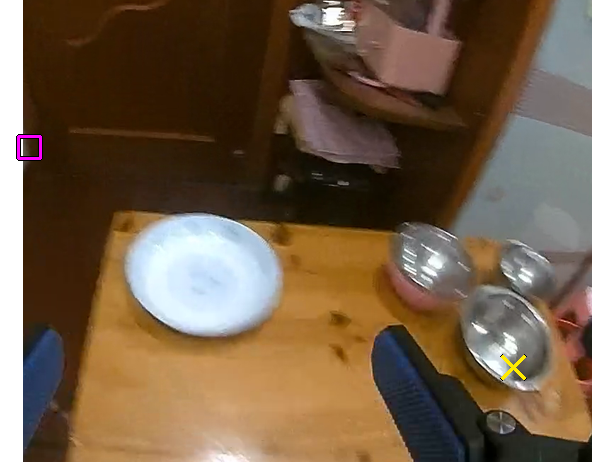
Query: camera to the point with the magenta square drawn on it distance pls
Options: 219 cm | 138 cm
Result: 138 cm
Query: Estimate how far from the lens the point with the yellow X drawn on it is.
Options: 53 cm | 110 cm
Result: 53 cm
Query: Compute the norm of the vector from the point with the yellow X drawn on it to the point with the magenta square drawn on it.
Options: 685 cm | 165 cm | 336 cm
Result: 165 cm
